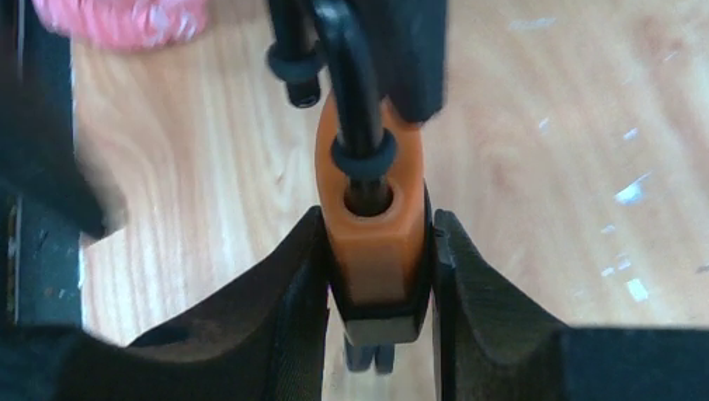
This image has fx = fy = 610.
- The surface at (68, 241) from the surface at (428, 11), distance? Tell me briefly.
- I get 21.4 centimetres.
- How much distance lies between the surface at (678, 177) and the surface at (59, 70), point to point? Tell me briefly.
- They're about 28.0 centimetres apart.
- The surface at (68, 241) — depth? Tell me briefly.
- It's 25.2 centimetres away.
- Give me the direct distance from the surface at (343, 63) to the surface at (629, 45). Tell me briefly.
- Roughly 24.0 centimetres in a straight line.
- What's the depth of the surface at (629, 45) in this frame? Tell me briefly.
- It's about 27.6 centimetres away.
